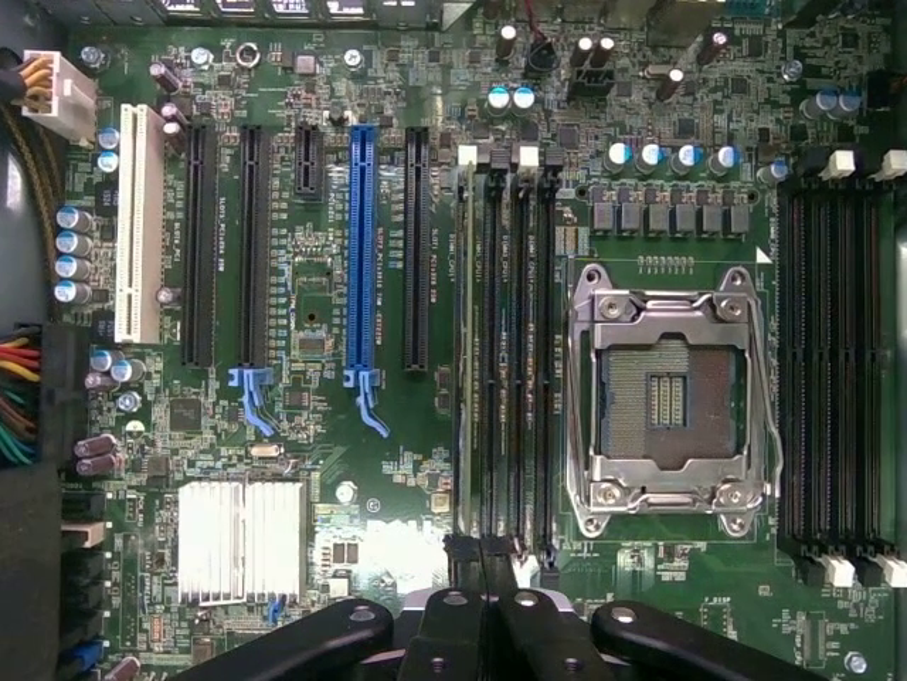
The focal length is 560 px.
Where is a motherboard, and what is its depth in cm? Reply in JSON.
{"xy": [530, 275], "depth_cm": 21.5}
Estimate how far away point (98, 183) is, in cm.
21.1
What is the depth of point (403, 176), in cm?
21.6
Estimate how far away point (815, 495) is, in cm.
21.3
